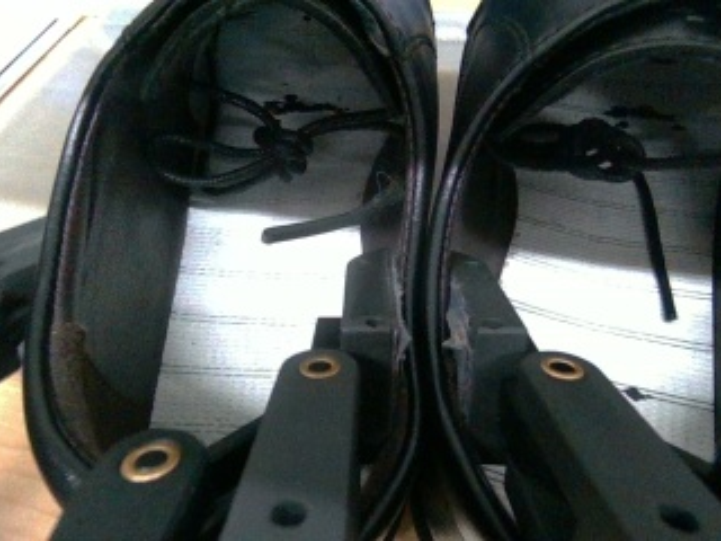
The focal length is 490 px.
Out of the point at <75, 397> and the point at <221, 262>, which one is the farther away?
The more distant is the point at <221, 262>.
Find the distance between the point at <91, 492> and the camera. [millimetres]
About 53 millimetres from the camera.
So how far away from us is the point at <438, 445> in this picture, in millimetres?
About 79 millimetres.
Camera-to-point at <125, 210> range, in millimetres?
Estimated at 140 millimetres.
What's the distance from my viewpoint to the point at <7, 456>, in millimetres?
186 millimetres from the camera.
